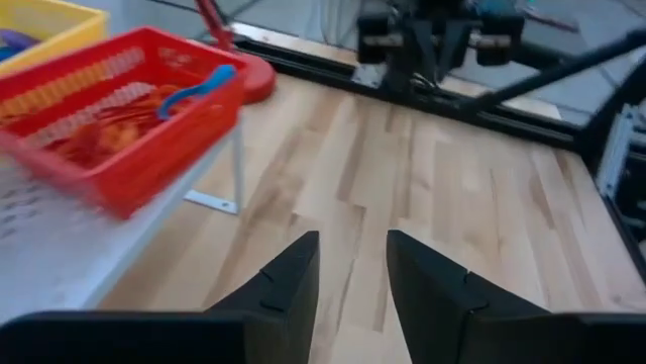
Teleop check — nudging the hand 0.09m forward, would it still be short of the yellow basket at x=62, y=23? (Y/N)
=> Y
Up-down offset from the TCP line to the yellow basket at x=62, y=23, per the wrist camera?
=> up by 0.092m
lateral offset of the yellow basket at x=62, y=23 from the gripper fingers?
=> left by 0.243m
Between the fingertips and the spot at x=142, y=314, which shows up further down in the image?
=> the spot at x=142, y=314
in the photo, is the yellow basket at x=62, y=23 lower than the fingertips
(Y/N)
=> N
